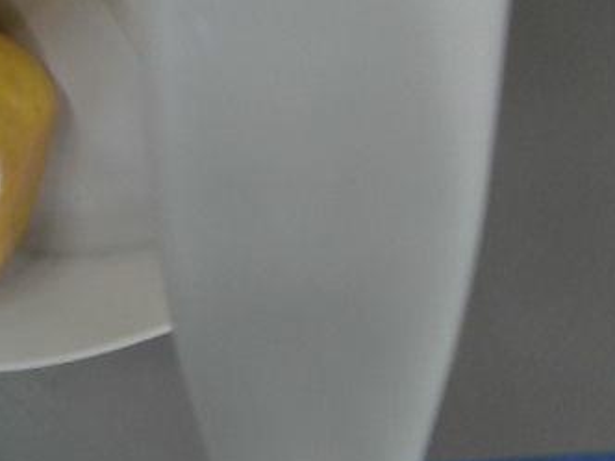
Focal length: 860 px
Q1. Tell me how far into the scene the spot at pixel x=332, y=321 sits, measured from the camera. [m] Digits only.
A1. 0.146

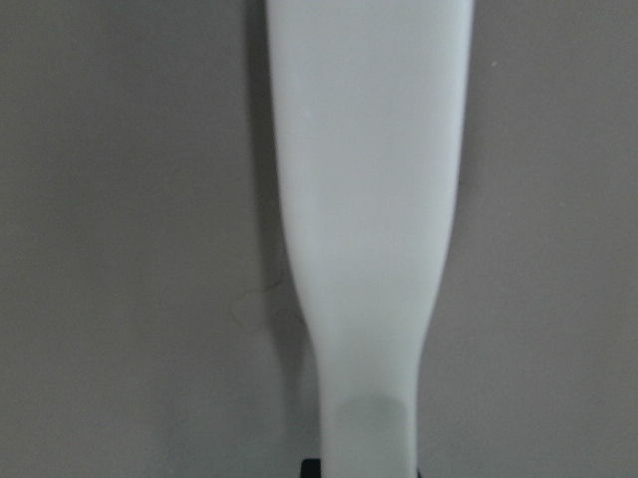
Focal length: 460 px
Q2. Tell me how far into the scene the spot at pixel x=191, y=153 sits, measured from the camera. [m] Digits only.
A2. 0.166

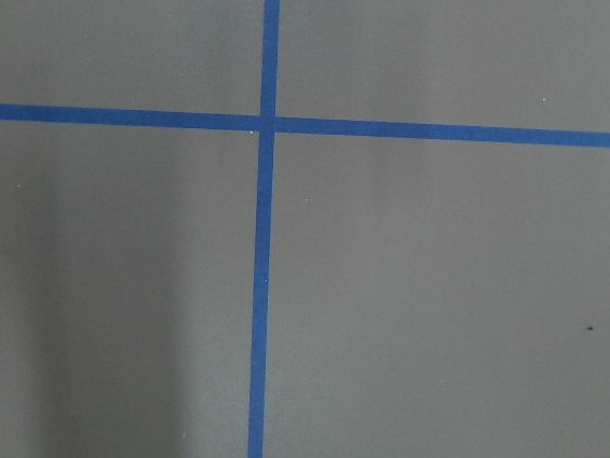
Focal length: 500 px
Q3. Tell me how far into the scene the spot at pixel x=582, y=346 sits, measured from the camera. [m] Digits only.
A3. 0.351

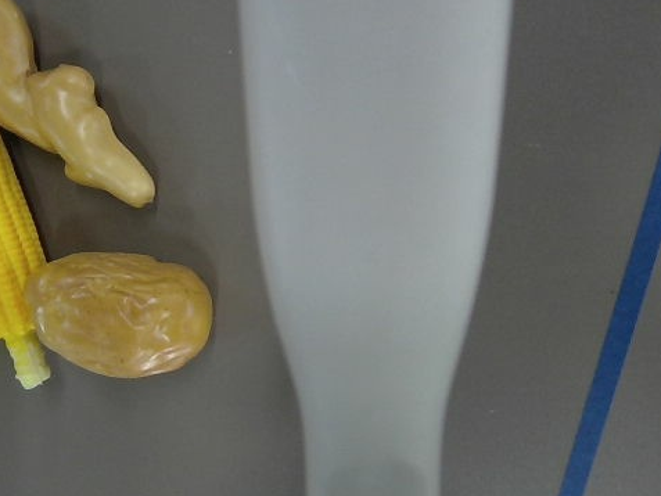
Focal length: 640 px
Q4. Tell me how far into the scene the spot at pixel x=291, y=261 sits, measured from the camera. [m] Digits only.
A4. 0.132

